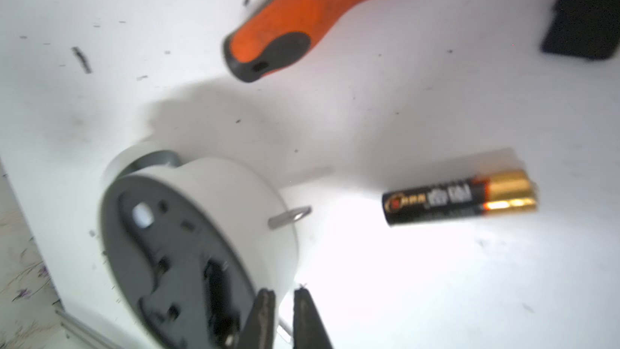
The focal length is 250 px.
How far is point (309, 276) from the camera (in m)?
0.152
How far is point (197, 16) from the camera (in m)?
0.137
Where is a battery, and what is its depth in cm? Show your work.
Pixel: (460, 199)
Edges: (456, 180), (461, 217)
Size in pixels = √((461 − 456)² + (217 − 180)²) = 37 px
Actual size ≈ 1.3 cm
Distance = focal length × actual size / size in pixels = 250 × 1.3 / 37 = 8.8 cm
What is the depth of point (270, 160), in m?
0.141
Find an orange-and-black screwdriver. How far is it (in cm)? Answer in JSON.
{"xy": [321, 4], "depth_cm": 8.8}
